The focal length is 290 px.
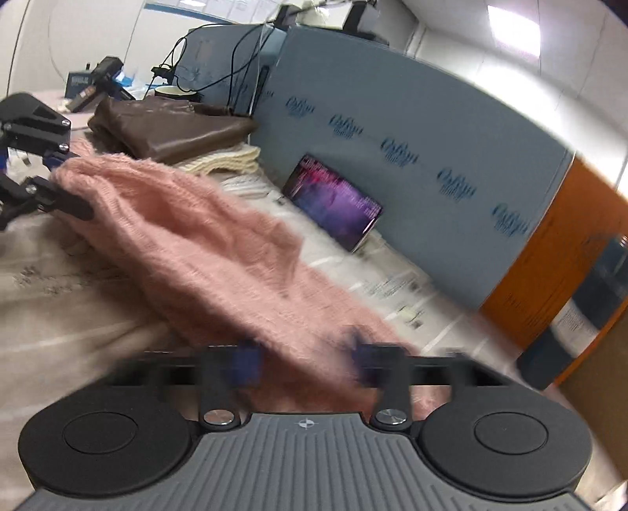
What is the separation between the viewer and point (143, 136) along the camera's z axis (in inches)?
13.65

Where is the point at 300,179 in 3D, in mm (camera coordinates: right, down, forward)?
(-8, -121, 419)

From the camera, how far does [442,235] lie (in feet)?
1.14

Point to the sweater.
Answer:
(204, 244)

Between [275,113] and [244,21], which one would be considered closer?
[275,113]

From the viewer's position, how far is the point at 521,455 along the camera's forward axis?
0.04m

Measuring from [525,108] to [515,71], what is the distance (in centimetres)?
53.5

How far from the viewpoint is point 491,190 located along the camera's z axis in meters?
0.30

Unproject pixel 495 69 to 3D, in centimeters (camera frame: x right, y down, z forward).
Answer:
(243.2, -245.8, 256.0)

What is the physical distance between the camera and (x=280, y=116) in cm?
42.4

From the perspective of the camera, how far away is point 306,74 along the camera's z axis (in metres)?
0.38

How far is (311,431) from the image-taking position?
0.06 m

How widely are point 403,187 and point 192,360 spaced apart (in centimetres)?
34.3

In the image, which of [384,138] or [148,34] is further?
[148,34]

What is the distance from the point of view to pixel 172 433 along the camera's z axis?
49 mm

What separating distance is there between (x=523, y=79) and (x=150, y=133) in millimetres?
4119

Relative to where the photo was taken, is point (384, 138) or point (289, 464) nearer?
point (289, 464)

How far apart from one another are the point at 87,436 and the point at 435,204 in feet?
1.25
